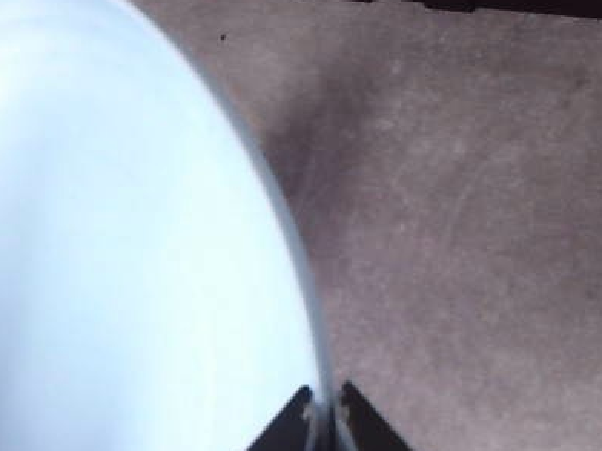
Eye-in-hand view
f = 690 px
**At what distance from the camera does point (x=240, y=267) appear in cm? Answer in JSON.**
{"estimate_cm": 15.8}

**At what distance from the camera does point (x=197, y=42) appear in cm? Answer in JSON.**
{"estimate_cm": 40.5}

**At what distance from the camera does point (x=398, y=175) appear in cm? Answer in JSON.**
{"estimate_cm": 33.0}

